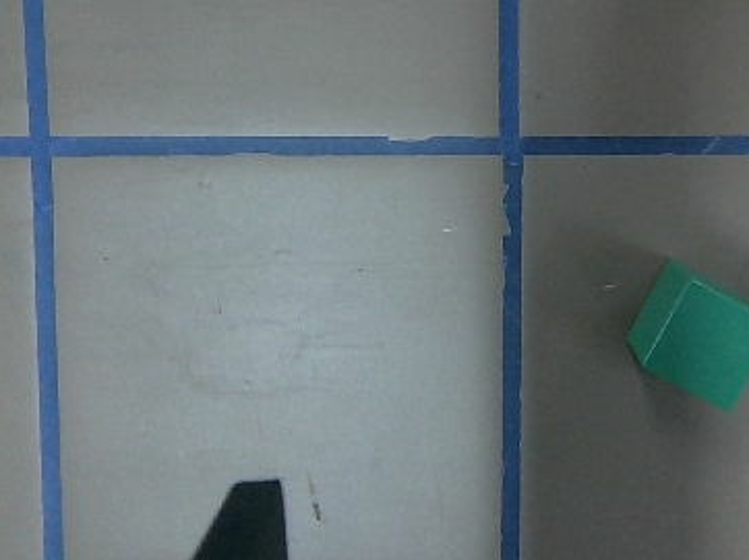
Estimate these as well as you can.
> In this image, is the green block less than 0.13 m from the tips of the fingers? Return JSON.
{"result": false}
